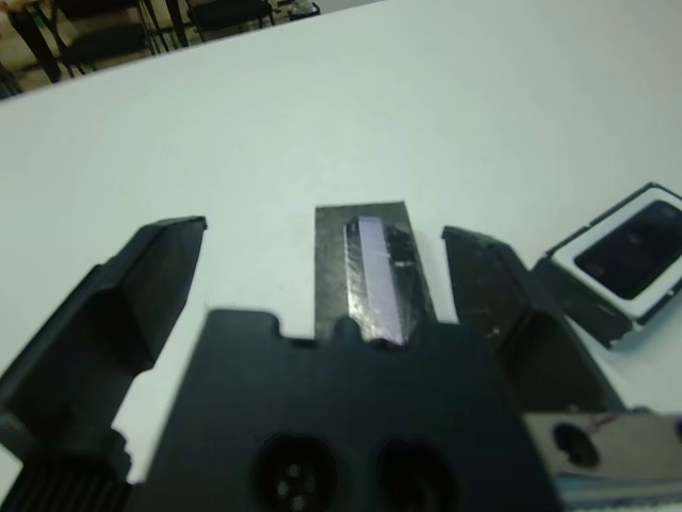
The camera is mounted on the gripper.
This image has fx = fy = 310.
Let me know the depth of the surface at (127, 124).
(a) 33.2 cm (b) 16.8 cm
(a) 33.2 cm
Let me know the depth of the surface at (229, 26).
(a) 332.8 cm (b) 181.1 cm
(b) 181.1 cm
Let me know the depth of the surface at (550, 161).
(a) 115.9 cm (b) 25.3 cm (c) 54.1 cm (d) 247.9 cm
(b) 25.3 cm
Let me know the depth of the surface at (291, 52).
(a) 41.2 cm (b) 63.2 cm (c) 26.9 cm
(a) 41.2 cm
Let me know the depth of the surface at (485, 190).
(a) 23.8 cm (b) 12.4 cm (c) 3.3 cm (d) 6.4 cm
(a) 23.8 cm
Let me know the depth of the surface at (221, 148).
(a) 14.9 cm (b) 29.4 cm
(b) 29.4 cm
